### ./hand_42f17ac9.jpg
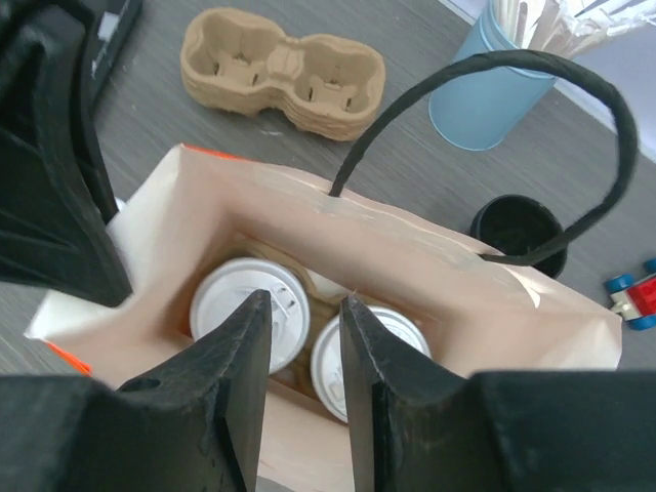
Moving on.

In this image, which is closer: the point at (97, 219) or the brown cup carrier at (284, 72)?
the point at (97, 219)
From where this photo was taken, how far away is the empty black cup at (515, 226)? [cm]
44.7 centimetres
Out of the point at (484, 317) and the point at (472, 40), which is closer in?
the point at (484, 317)
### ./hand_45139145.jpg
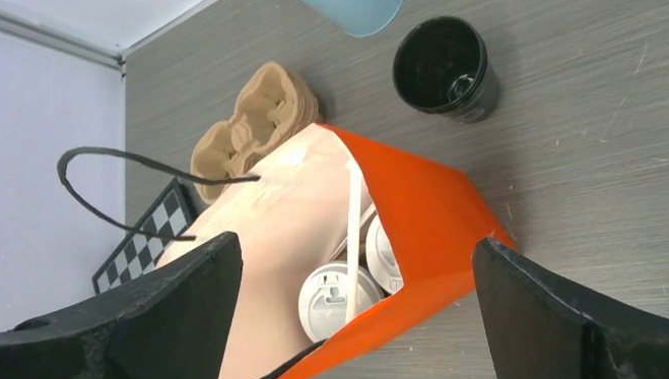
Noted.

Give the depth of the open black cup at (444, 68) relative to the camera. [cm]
45.5 centimetres
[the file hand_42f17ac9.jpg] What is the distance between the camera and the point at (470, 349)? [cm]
30.3 centimetres
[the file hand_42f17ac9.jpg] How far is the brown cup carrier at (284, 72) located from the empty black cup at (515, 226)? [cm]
28.2 centimetres
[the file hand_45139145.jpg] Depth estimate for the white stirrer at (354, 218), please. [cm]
28.7 centimetres
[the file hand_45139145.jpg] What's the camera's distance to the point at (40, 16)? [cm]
84.4 centimetres
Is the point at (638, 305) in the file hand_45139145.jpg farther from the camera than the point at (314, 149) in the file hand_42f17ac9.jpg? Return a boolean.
false
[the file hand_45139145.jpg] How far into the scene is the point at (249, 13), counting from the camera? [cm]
72.3 centimetres
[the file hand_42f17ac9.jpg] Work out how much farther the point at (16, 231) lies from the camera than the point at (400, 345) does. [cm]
6.2 centimetres
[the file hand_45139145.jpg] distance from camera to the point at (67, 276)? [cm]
84.9 centimetres
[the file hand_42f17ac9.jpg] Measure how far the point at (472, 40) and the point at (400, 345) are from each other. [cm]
45.2 centimetres
